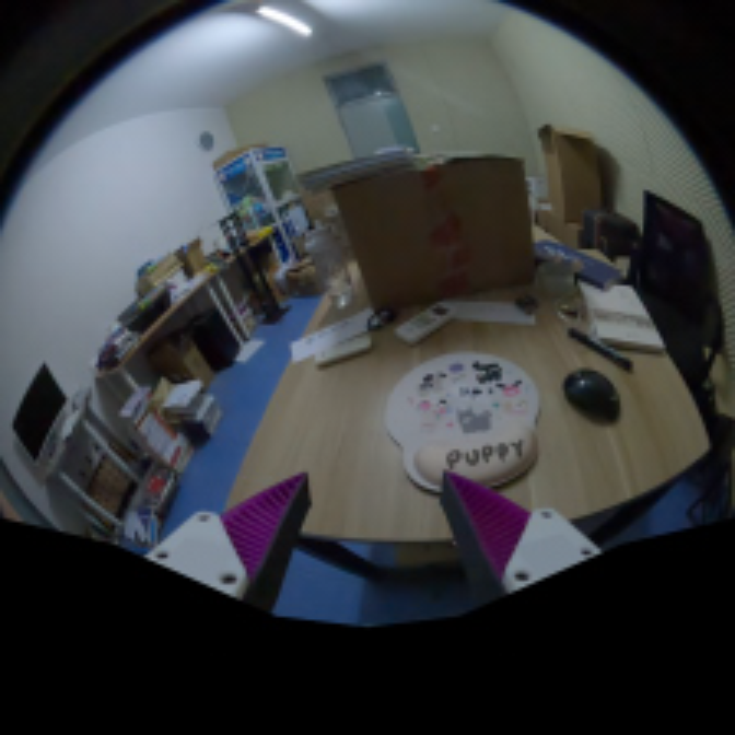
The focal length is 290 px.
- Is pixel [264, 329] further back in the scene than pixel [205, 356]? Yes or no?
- Yes.
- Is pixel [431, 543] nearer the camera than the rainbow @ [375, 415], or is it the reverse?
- There isn't a rainbow in this view.
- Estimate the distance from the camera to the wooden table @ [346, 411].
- 46.3 centimeters.
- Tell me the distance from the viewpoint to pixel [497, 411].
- 37.1 centimeters.
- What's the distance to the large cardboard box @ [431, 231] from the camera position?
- 53.7 centimeters.
